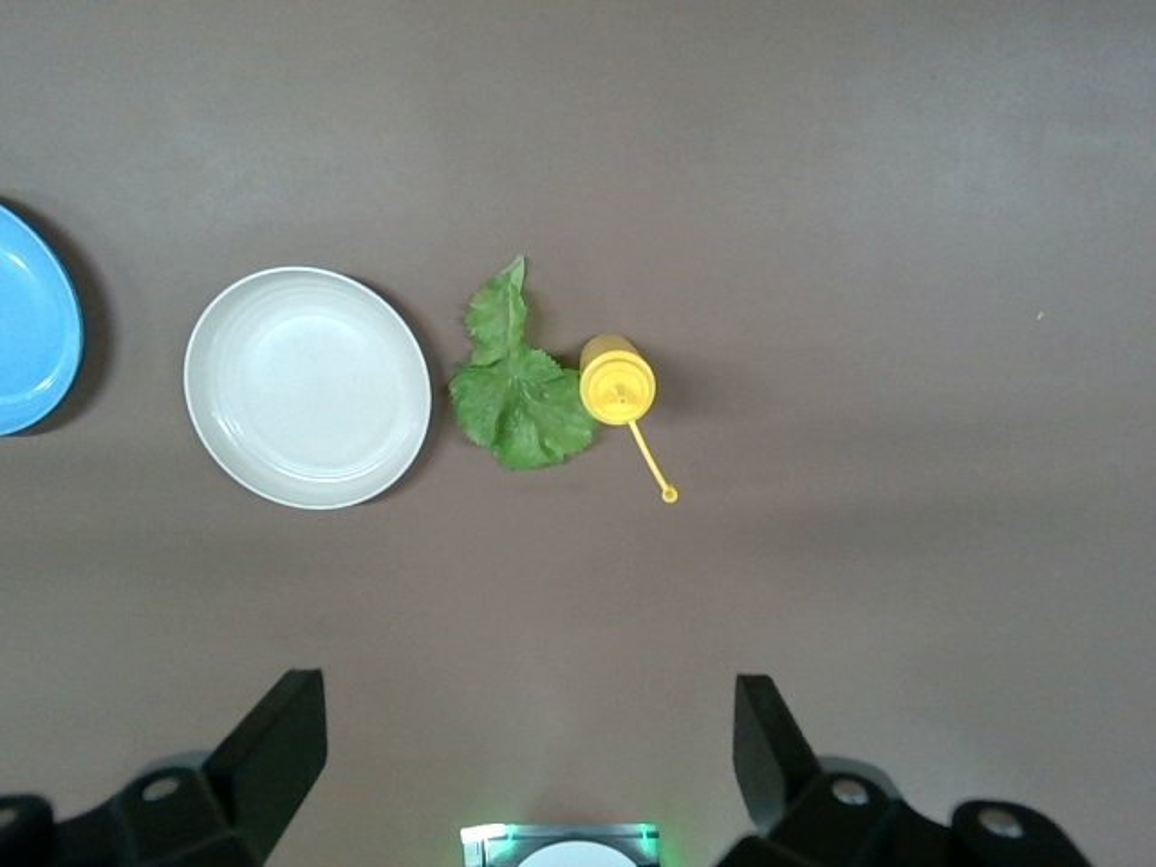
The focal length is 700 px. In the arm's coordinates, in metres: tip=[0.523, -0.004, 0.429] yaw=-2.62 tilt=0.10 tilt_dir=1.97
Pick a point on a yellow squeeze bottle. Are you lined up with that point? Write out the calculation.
Yellow squeeze bottle: pixel (616, 383)
Going straight down, the gripper lands at: (570, 404)
Offset right in the image ~ 0.032 m
Offset up in the image ~ 0.034 m
Image right, in the arm's axes = (cos(yaw), sin(yaw)) = (cos(-2.62), sin(-2.62)) = (-0.867, -0.498)
Image up, in the arm's axes = (-sin(yaw), cos(yaw)) = (0.498, -0.867)
Move = offset right * image right + offset up * image up = 0.032 * (-0.867, -0.498) + 0.034 * (0.498, -0.867) = (-0.011, -0.045) m
Goal = tip + move = (0.523, -0.004) + (-0.011, -0.045) = (0.512, -0.049) m
Distance to move = sqrt((-0.011)**2 + (-0.045)**2) = 0.046 m
Lined up (within 0.02 m)? 0.046 >= 0.02, so no
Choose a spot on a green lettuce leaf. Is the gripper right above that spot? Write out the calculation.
Green lettuce leaf: pixel (515, 398)
Going straight down, the gripper lands at: (570, 404)
Offset right in the image ~ -0.044 m
Offset up in the image ~ 0.003 m
Image right, in the arm's axes = (cos(yaw), sin(yaw)) = (cos(-2.62), sin(-2.62)) = (-0.867, -0.498)
Image up, in the arm's axes = (-sin(yaw), cos(yaw)) = (0.498, -0.867)
Move = offset right * image right + offset up * image up = -0.044 * (-0.867, -0.498) + 0.003 * (0.498, -0.867) = (0.040, 0.019) m
Goal = tip + move = (0.523, -0.004) + (0.040, 0.019) = (0.563, 0.015) m
Distance to move = sqrt(0.040**2 + 0.019**2) = 0.044 m
Lined up (within 0.02 m)? 0.044 >= 0.02, so no
